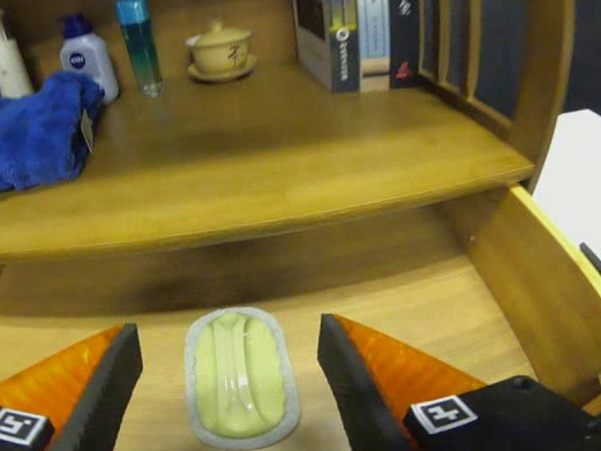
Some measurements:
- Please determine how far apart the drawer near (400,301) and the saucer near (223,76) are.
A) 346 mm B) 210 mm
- A
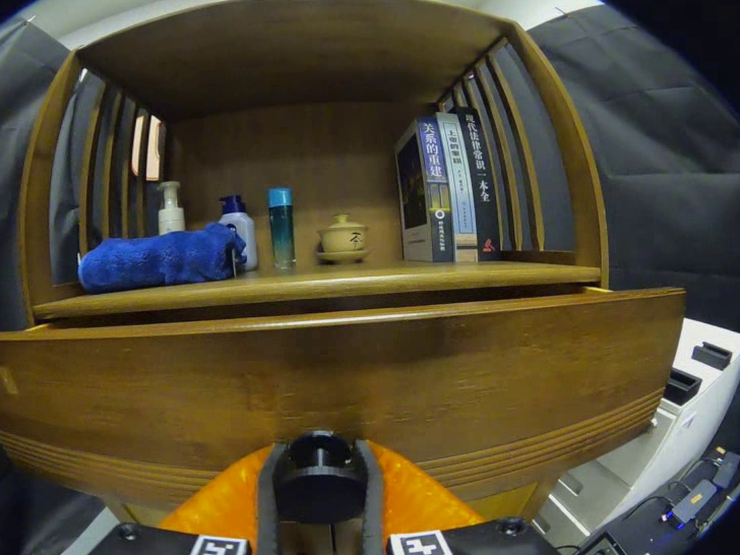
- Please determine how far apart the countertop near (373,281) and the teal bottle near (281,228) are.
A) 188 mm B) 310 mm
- B
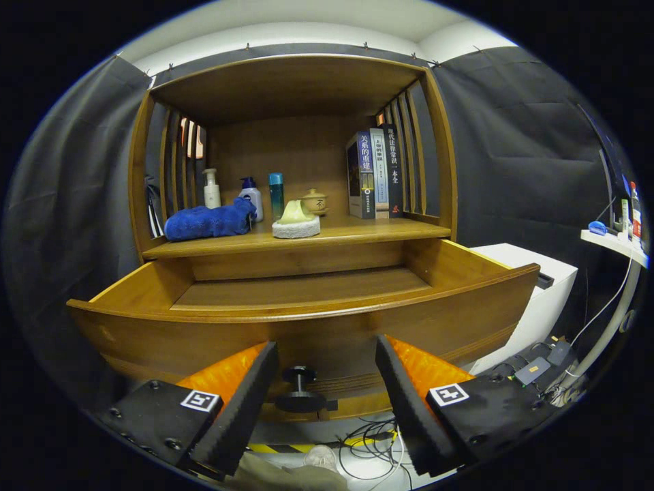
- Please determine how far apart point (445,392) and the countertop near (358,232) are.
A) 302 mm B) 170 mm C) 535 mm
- A
